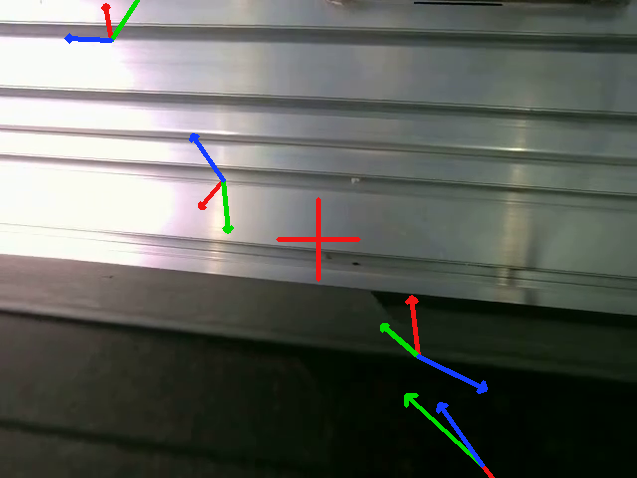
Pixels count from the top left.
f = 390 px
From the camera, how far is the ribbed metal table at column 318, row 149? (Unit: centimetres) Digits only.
20.8

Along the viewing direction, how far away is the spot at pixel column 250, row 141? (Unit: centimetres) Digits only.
21.2

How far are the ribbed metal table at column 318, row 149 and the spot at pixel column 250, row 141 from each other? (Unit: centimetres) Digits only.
3.7

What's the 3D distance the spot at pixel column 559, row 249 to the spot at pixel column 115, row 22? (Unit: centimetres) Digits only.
27.8

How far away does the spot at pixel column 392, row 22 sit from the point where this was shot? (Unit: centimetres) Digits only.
20.4

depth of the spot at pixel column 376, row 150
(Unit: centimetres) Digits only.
20.5

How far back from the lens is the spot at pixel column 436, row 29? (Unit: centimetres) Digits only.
20.1

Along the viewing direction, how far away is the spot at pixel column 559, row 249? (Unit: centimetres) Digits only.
21.0

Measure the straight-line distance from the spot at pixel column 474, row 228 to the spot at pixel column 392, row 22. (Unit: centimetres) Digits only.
11.7

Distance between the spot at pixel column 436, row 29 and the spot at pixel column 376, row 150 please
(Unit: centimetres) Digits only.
6.9

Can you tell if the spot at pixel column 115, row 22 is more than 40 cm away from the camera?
no

